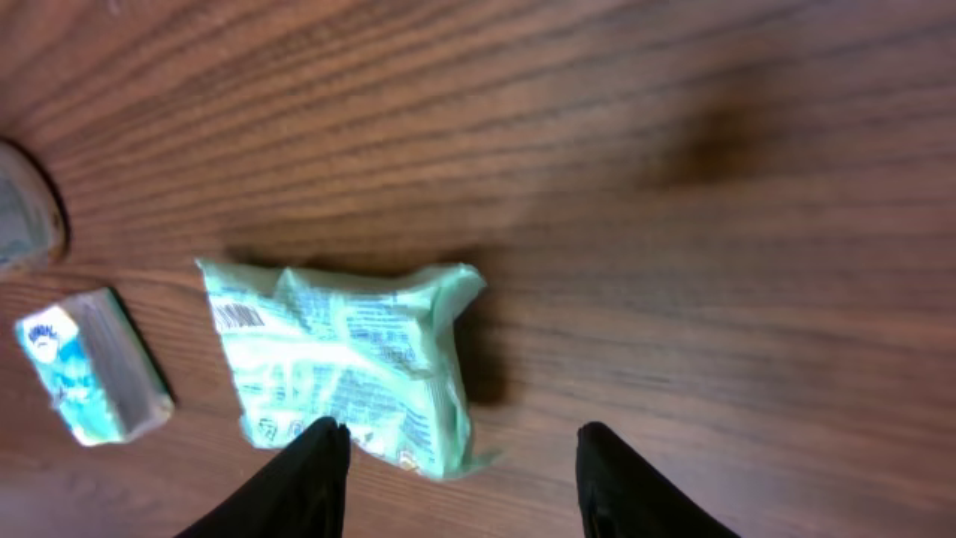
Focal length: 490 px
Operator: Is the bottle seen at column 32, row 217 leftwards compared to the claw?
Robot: yep
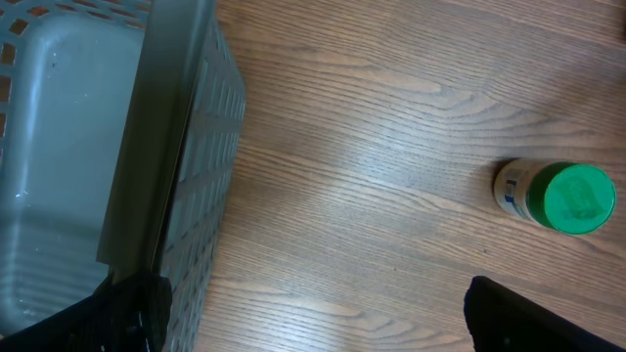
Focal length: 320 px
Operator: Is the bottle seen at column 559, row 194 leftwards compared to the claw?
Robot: nope
